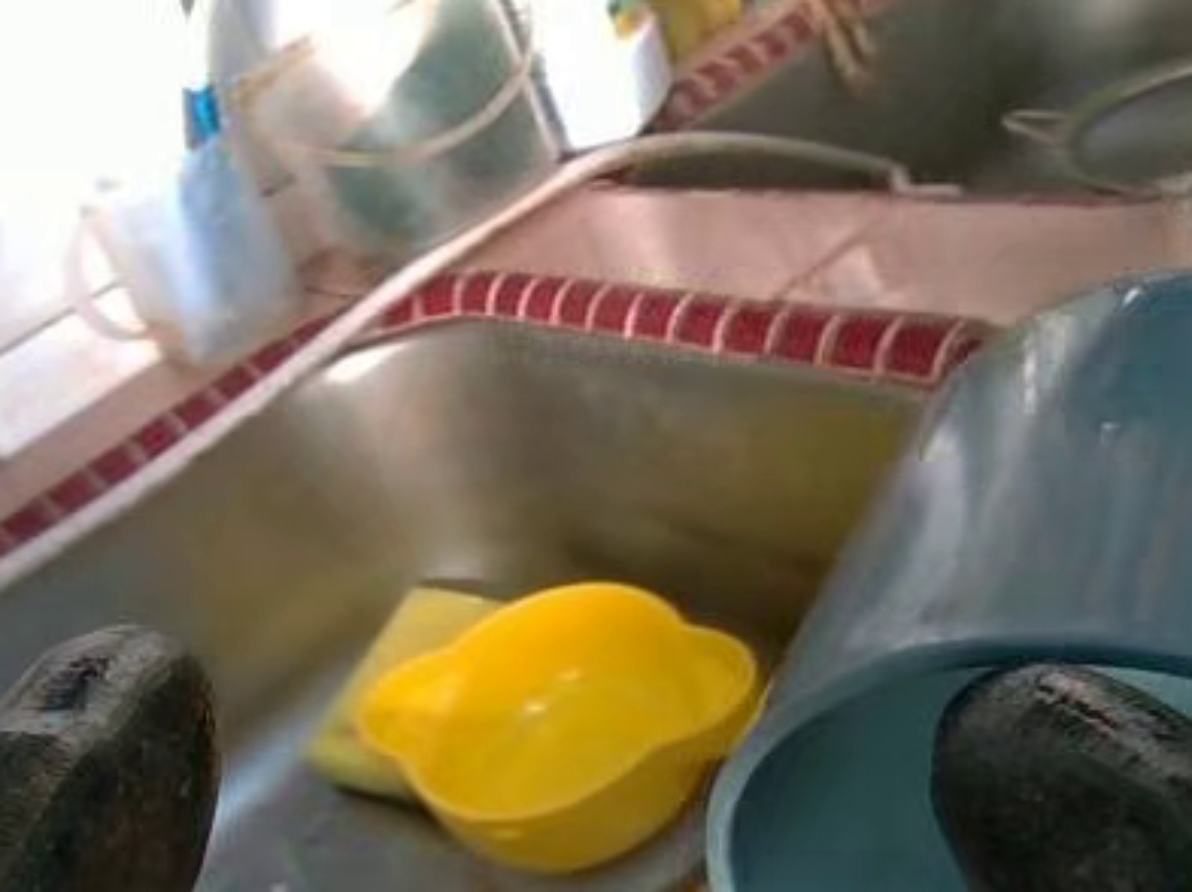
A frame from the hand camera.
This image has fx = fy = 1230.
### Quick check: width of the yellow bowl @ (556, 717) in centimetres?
~10.6 cm

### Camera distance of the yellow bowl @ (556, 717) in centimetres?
~44.5 cm

